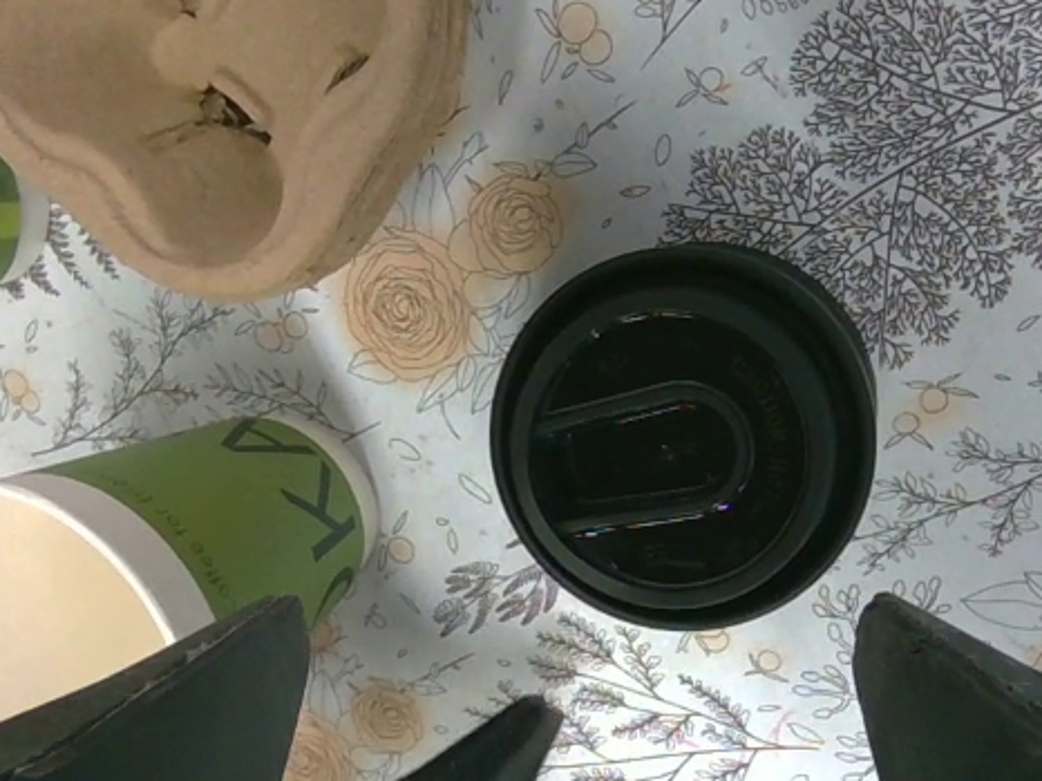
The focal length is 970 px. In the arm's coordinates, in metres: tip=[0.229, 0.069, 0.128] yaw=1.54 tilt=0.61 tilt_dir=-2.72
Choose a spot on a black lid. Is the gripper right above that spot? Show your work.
Black lid: at (687, 381)
Where the gripper would land: (675, 476)
Offset right in the image: about 0.001 m
Offset up in the image: about 0.021 m
Image right, in the arm's axes = (cos(yaw), sin(yaw)) = (cos(1.54), sin(1.54)) = (0.031, 1.000)
Image up, in the arm's axes = (-sin(yaw), cos(yaw)) = (-1.000, 0.031)
Move = offset right * image right + offset up * image up = 0.001 * (0.031, 1.000) + 0.021 * (-1.000, 0.031) = (-0.021, 0.002) m
New position = tip + move = (0.229, 0.069) + (-0.021, 0.002) = (0.208, 0.071) m
Distance to move = sqrt((-0.021)^2 + 0.002^2) = 0.021 m
Lined up (within 0.02 m)? 0.021 >= 0.02, so no
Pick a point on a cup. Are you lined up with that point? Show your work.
Cup: at (54, 567)
Where the gripper would land: (675, 476)
Offset right in the image: about -0.122 m
Offset up in the image: about -0.014 m
Image right, in the arm's axes = (cos(yaw), sin(yaw)) = (cos(1.54), sin(1.54)) = (0.031, 1.000)
Image up, in the arm's axes = (-sin(yaw), cos(yaw)) = (-1.000, 0.031)
Move = offset right * image right + offset up * image up = -0.122 * (0.031, 1.000) + (-0.014) * (-1.000, 0.031) = (0.010, -0.122) m
New position = tip + move = (0.229, 0.069) + (0.010, -0.122) = (0.239, -0.053) m
Distance to move = sqrt(0.010^2 + (-0.122)^2) = 0.122 m
Lined up (within 0.02 m)? 0.122 >= 0.02, so no
